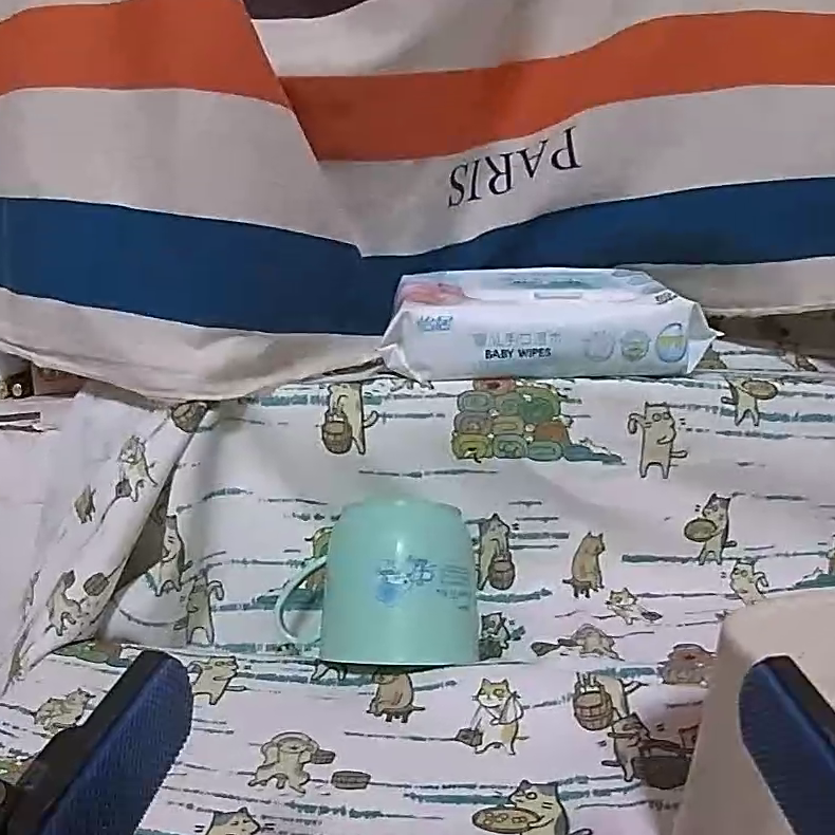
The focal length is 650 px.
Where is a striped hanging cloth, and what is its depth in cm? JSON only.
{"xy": [518, 81], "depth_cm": 42.6}
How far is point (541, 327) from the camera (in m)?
0.38
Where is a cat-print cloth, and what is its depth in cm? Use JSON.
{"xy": [412, 821], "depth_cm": 23.1}
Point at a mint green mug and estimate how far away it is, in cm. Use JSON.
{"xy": [399, 583], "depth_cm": 33.0}
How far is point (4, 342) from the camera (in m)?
0.36
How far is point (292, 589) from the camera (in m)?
0.36
